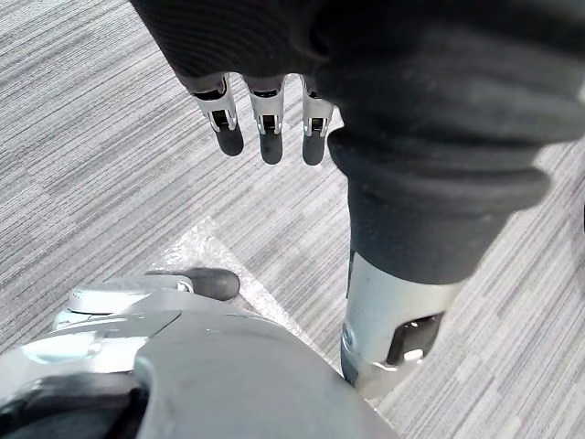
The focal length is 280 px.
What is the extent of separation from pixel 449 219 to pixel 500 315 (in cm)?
81.8

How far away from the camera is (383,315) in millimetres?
78

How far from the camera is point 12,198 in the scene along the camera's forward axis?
0.477m

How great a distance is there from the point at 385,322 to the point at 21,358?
132mm

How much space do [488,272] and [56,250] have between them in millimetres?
927

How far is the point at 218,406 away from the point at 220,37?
0.098 meters

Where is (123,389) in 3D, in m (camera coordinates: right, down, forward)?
(-0.057, 0.052, 0.090)

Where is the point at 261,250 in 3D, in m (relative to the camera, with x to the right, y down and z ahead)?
(-0.079, 0.046, 0.567)

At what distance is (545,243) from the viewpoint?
75.8 cm

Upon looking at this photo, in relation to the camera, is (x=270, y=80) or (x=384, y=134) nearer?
(x=384, y=134)

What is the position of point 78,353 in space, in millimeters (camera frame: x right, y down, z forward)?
(-84, 48, 105)

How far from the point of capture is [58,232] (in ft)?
1.602

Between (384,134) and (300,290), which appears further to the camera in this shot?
(300,290)

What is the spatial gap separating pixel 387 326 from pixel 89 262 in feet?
1.900

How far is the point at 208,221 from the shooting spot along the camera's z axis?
0.545m

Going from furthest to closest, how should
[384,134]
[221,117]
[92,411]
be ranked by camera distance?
[221,117] → [92,411] → [384,134]

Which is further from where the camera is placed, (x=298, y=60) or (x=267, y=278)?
(x=267, y=278)

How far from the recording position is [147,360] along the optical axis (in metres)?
0.096

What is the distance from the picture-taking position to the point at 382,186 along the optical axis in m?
0.062

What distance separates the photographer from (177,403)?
0.073 meters

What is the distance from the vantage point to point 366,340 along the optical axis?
85 millimetres

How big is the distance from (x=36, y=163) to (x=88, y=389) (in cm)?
59.4

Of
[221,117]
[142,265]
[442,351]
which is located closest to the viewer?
[221,117]
